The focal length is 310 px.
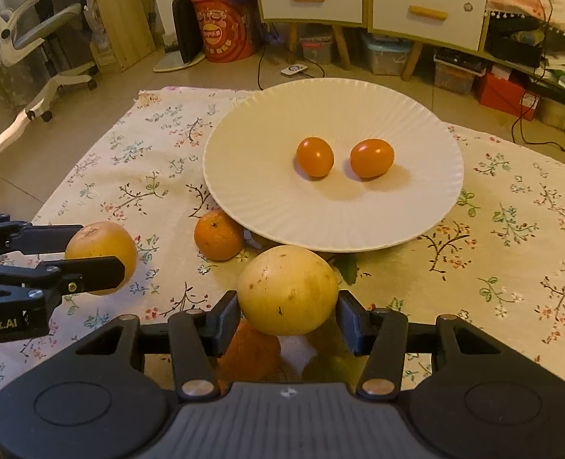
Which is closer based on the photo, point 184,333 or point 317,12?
point 184,333

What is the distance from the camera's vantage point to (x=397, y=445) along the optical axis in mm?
39

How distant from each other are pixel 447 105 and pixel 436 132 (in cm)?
79.7

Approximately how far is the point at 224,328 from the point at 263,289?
25 millimetres

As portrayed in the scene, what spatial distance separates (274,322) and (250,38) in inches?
51.82

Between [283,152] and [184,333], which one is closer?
[184,333]

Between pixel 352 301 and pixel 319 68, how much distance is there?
3.589 ft

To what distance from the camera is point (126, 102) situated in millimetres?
1108

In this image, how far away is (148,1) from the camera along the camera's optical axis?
49.53 inches

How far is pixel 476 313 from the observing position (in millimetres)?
172

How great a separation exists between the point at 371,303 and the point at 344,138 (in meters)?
0.160

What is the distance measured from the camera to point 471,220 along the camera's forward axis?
0.216m

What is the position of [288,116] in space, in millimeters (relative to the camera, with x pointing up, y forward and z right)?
(110, 283, 6)

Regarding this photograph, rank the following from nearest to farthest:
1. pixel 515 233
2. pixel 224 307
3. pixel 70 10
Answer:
pixel 224 307
pixel 515 233
pixel 70 10

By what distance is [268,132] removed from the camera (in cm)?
27.4

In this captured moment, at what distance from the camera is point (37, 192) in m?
0.863

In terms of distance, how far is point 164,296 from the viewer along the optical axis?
0.212 meters

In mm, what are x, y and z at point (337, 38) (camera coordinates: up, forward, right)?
(671, 911, 191)

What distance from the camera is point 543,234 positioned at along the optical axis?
7.69 inches

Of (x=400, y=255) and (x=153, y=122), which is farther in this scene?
(x=153, y=122)

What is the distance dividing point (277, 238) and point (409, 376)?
116 millimetres

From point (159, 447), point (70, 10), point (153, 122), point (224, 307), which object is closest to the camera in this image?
point (159, 447)

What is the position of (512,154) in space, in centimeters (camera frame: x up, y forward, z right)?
(8.2, 25.6, 24.9)
